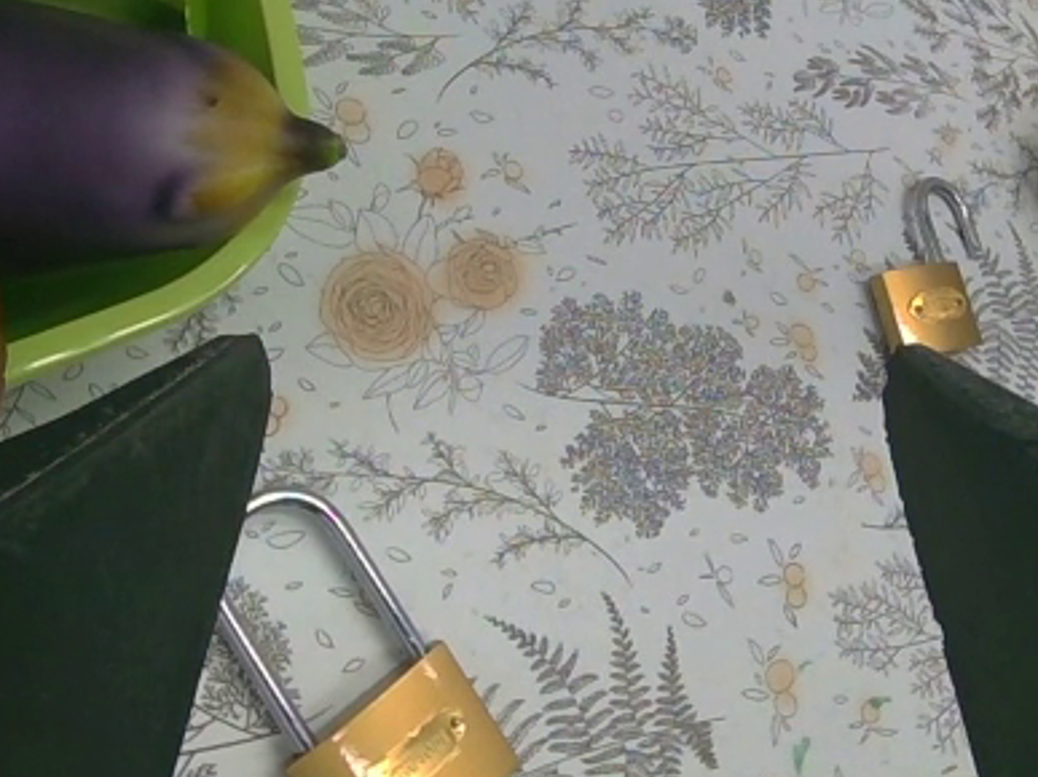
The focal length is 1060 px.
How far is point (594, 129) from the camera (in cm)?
42.0
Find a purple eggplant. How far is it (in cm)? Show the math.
Pixel: (71, 135)
Edge pixels: (4, 255), (58, 9)
Apparent size = sqrt((58 - 4)^2 + (255 - 9)^2) = 252 px
Physical size: about 5.7 cm
Depth = focal length * physical size / apparent size = 1060 * 5.7 / 252 = 24.0 cm
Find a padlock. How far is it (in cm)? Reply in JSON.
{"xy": [409, 764], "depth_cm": 30.0}
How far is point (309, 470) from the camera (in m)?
0.330
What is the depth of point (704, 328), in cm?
41.4
